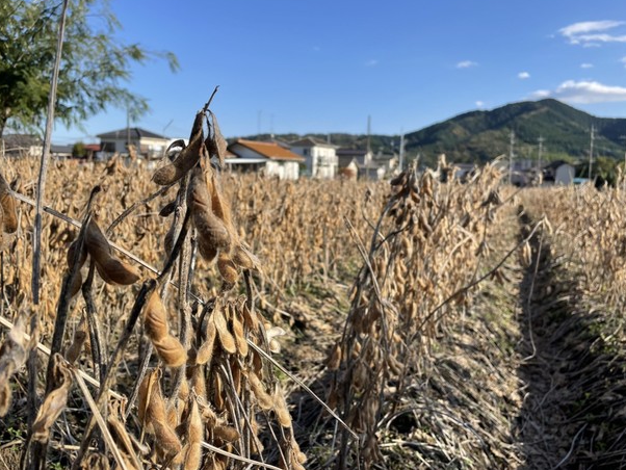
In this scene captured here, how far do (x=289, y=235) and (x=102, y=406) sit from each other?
16.8 ft

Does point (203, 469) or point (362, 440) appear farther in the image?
point (362, 440)

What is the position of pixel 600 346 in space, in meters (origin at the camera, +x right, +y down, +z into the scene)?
(2.52, 0.98, 4.84)

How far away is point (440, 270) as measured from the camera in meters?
3.59

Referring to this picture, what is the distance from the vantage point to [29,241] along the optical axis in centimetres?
331

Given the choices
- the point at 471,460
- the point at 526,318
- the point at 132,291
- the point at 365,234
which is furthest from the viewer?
the point at 365,234

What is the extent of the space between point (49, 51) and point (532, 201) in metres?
18.1

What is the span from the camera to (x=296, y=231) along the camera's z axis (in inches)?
236

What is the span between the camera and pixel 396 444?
2909mm

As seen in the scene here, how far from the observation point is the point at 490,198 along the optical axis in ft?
15.2

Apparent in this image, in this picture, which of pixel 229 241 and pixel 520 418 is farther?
pixel 520 418

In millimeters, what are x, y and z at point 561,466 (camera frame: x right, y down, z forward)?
(1501, 1400, 3333)

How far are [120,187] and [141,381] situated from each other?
173 inches

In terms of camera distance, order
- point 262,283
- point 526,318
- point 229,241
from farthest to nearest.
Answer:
point 526,318
point 262,283
point 229,241

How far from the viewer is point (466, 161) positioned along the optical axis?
205 feet

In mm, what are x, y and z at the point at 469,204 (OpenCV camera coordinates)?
(1414, -277, 4989)

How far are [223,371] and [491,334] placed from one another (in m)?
4.70

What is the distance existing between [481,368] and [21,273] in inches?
134

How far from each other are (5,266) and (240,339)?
297cm

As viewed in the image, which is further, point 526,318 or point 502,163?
point 502,163

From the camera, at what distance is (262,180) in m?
7.60

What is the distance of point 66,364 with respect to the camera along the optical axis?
796mm

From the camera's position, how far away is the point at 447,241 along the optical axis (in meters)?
4.16
